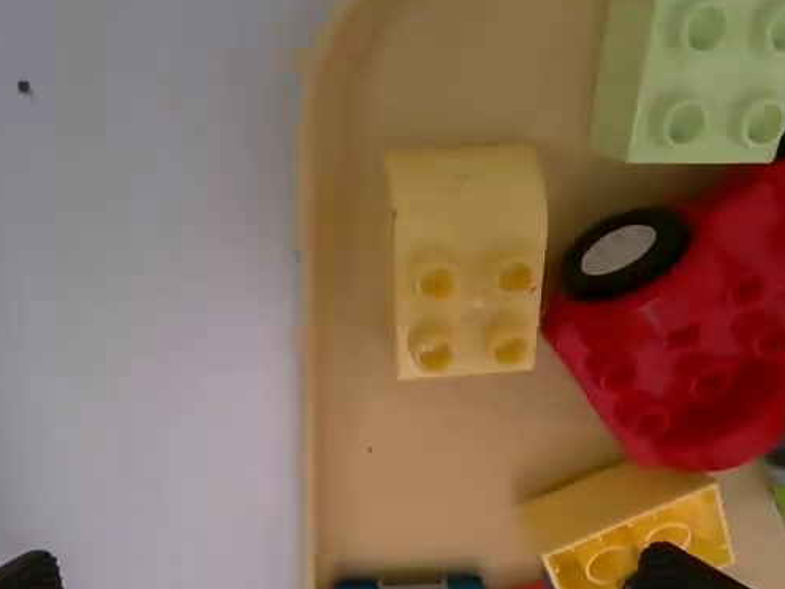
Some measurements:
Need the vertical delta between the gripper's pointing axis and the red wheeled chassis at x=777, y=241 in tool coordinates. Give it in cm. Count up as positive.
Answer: 4
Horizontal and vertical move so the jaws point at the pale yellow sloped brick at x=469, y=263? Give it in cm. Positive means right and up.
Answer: [2, 3]
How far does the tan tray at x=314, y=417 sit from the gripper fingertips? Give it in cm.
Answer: 7
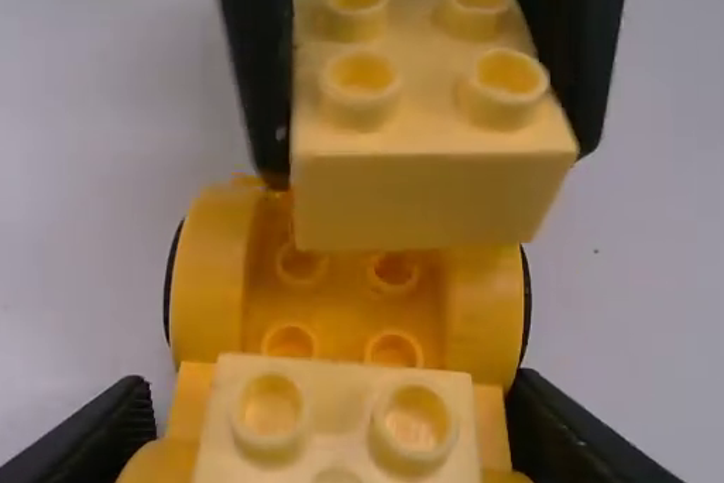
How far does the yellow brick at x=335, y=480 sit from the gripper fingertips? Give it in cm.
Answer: 4
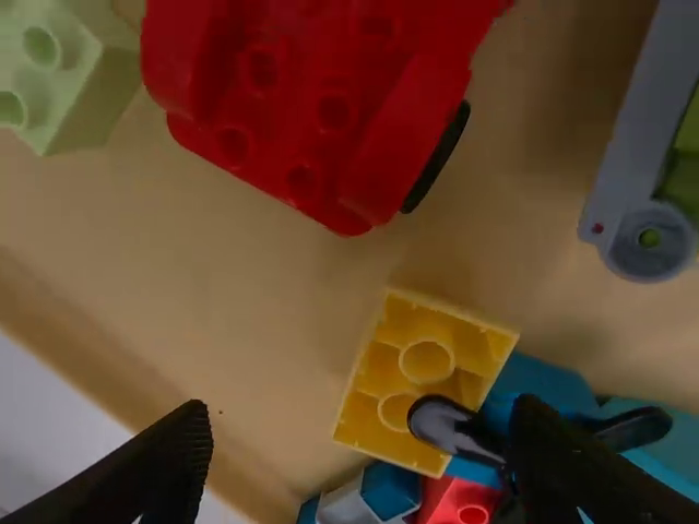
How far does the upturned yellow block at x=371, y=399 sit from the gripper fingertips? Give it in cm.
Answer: 2
